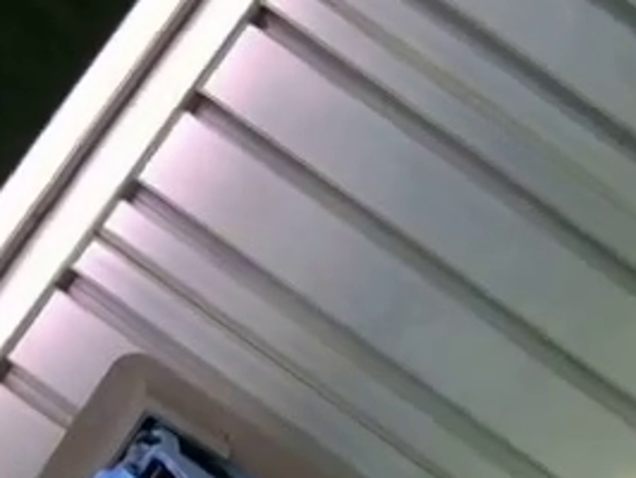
- the point at <178, 464> distance to camera: 19.7 cm
- viewer distance to the point at <594, 46>: 37.1 cm
- sensor-to-point at <159, 139> distance: 34.6 cm
- viewer distance to the point at <467, 96>: 36.3 cm
- the point at <608, 92> z distance from camera: 37.0 cm
